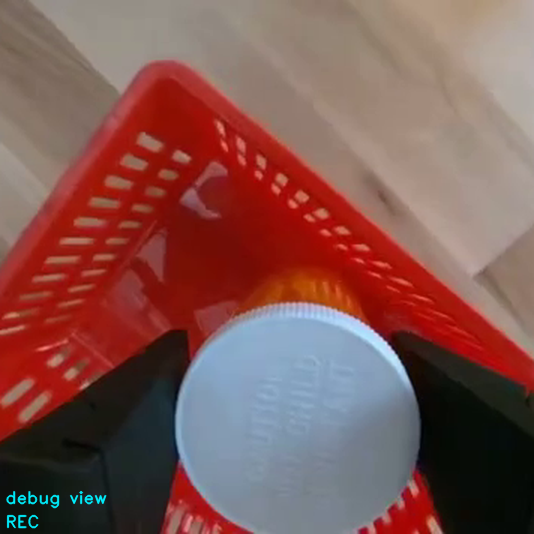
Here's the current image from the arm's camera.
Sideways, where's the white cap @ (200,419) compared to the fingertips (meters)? left: 0.019m
